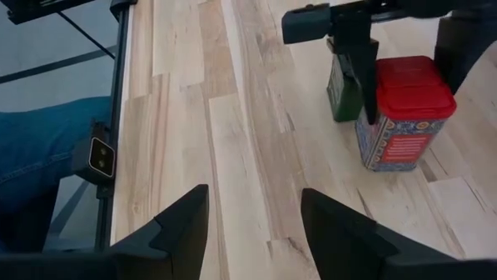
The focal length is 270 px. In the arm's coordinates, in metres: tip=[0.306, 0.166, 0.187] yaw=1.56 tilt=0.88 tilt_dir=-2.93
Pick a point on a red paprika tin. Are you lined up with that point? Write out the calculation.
Red paprika tin: pixel (416, 104)
Where the gripper would land, going straight down: (290, 257)
Offset right in the picture: about 0.106 m
Offset up in the picture: about 0.085 m
Picture right, in the arm's axes = (cos(yaw), sin(yaw)) = (cos(1.56), sin(1.56)) = (0.011, 1.000)
Picture up, in the arm's axes = (-sin(yaw), cos(yaw)) = (-1.000, 0.011)
Move = offset right * picture right + offset up * picture up = 0.106 * (0.011, 1.000) + 0.085 * (-1.000, 0.011) = (-0.084, 0.107) m
Goal = tip + move = (0.306, 0.166) + (-0.084, 0.107) = (0.222, 0.273) m
Length of the move = sqrt((-0.084)^2 + 0.107^2) = 0.136 m
Lined up (within 0.02 m)? 0.136 >= 0.02, so no
